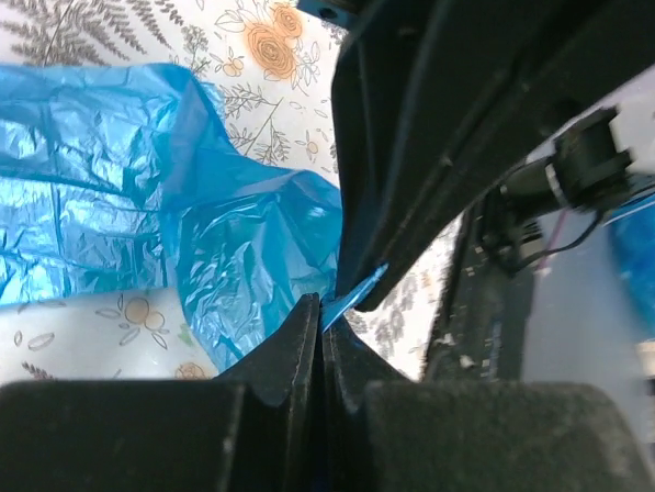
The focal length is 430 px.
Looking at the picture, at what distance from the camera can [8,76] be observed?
0.633 feet

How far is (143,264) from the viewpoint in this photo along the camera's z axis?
206 mm

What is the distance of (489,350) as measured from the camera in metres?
0.407

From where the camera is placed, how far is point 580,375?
0.527 m

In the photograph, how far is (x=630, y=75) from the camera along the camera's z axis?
0.282 feet

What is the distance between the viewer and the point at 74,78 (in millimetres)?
209

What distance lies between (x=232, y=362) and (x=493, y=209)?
0.405m

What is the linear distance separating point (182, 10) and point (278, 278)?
21.5 centimetres

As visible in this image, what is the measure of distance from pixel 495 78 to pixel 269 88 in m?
0.242

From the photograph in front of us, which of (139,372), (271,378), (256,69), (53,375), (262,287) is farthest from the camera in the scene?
(256,69)

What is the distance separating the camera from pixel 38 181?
0.187 meters

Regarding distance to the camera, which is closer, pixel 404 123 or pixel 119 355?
pixel 404 123

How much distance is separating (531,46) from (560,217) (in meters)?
0.611

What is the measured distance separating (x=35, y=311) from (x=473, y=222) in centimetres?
39.4

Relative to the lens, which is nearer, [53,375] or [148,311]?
[53,375]

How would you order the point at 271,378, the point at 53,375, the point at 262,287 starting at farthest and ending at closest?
the point at 53,375 > the point at 262,287 > the point at 271,378

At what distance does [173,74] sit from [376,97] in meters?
0.158

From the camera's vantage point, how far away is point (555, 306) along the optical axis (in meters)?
0.531

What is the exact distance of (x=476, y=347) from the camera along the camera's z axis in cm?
39.4

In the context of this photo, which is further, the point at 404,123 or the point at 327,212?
the point at 327,212

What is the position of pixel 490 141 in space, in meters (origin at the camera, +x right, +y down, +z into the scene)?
(0.038, -0.024, 0.101)

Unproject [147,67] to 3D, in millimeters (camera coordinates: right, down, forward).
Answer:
(-98, -97, 233)

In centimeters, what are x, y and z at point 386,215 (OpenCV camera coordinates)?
(1.6, -0.8, 11.5)
